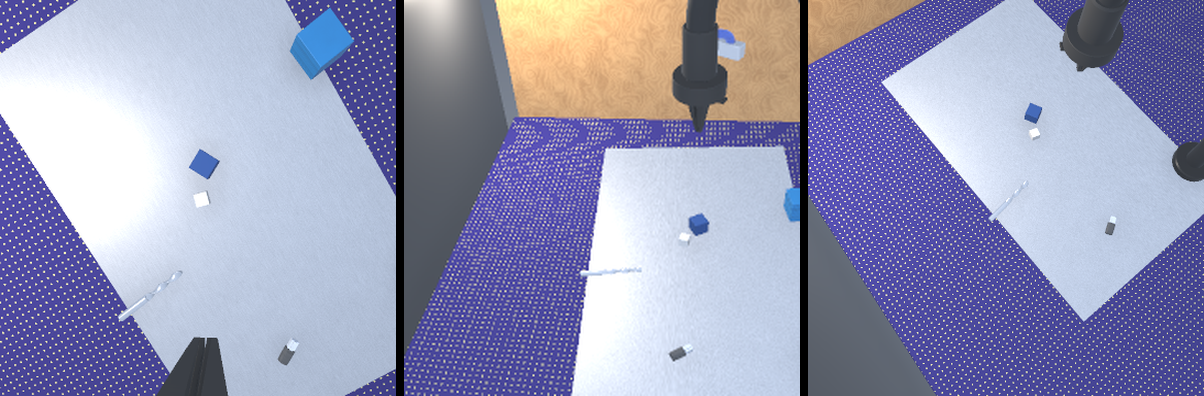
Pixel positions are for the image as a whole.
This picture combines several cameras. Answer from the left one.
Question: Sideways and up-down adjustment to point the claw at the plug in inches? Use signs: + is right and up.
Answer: +3.5, -8.3

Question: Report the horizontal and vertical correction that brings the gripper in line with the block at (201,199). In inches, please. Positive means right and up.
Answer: -1.5, +0.6

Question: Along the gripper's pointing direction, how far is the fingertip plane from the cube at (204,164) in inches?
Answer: 11.1

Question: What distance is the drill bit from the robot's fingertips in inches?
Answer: 13.5

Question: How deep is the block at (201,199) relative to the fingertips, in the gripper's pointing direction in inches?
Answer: 11.4

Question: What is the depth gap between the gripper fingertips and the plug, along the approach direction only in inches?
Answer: 11.2

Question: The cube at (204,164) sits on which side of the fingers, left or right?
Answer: left

